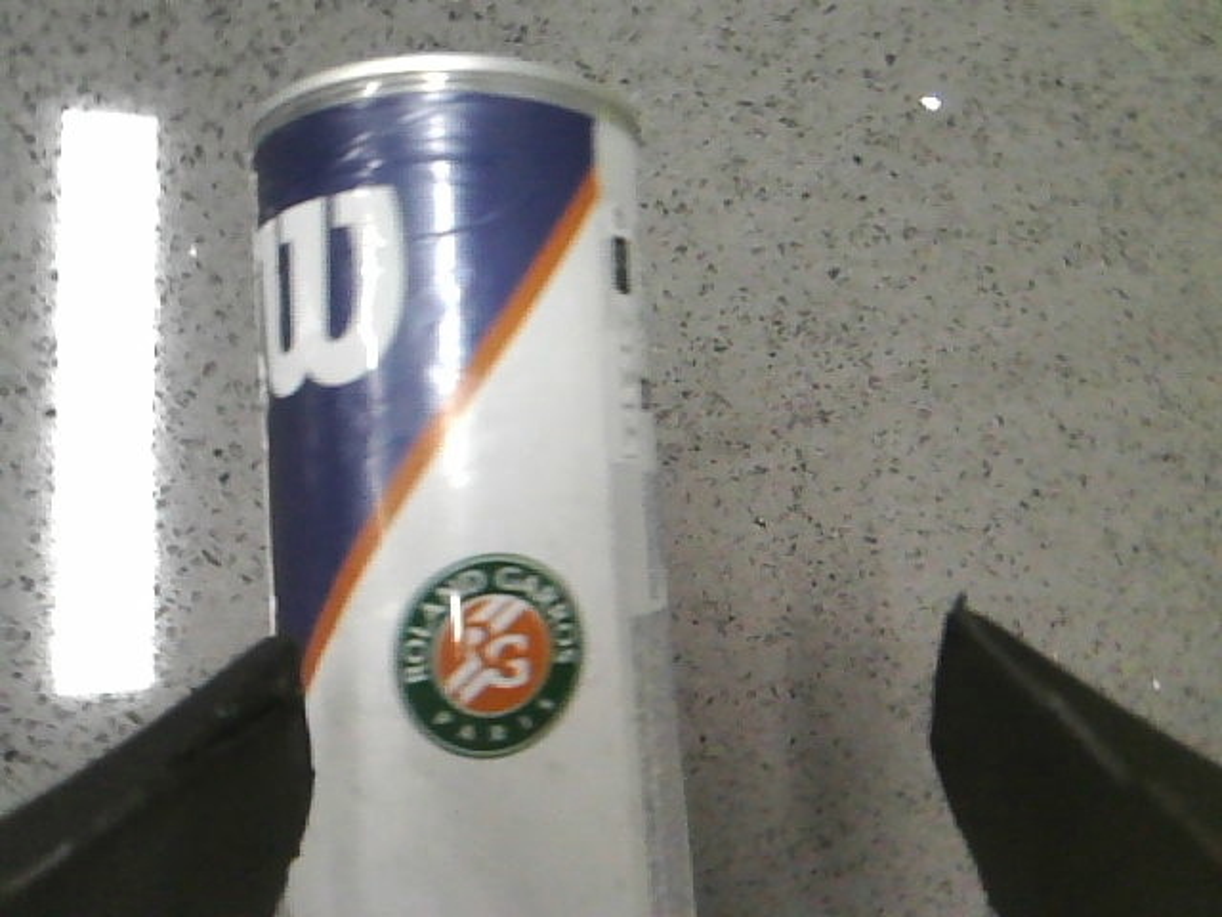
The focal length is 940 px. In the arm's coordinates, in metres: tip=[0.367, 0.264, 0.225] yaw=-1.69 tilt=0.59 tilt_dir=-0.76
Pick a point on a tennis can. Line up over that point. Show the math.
Tennis can: at (457, 478)
Going straight down, the gripper lands at: (604, 685)
Error right in the picture ≈ -0.020 m
Error up in the picture ≈ 0.027 m
Picture right, in the arm's axes = (cos(yaw), sin(yaw)) = (cos(-1.69), sin(-1.69)) = (-0.119, -0.993)
Picture up, in the arm's axes = (-sin(yaw), cos(yaw)) = (0.993, -0.119)
Move = error right × picture right + error up × picture up = -0.020 × (-0.119, -0.993) + 0.027 × (0.993, -0.119) = (0.029, 0.017) m
New position = tip + move = (0.367, 0.264) + (0.029, 0.017) = (0.396, 0.281) m
Distance to move = √(0.029² + 0.017²) = 0.034 m
Lined up before moving (within 0.02 m)? 0.034 ≥ 0.02, so no
